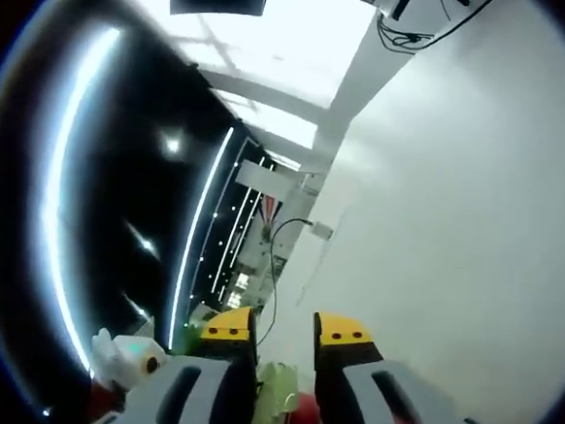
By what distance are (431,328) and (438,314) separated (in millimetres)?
12

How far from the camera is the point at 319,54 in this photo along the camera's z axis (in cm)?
109.3

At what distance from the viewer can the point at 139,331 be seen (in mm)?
2791

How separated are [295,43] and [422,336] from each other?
157.7 centimetres

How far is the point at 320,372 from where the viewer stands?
6.3cm

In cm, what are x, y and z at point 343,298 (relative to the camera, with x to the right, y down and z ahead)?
(9.0, 13.0, 28.0)

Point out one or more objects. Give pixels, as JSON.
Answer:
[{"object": "bare tabletop", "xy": [477, 217]}]

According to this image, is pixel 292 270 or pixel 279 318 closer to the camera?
pixel 279 318

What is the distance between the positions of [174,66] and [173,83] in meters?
0.26

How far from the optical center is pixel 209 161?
12.856 feet

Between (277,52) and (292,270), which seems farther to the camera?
(277,52)

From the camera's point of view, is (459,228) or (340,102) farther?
(340,102)

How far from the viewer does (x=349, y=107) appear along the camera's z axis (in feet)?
5.37

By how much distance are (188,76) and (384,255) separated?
314.5 centimetres

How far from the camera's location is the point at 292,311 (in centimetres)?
52.6

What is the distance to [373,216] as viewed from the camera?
0.31 meters

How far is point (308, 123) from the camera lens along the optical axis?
105.83 inches

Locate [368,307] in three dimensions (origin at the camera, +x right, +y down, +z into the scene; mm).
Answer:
(98, 111, 205)
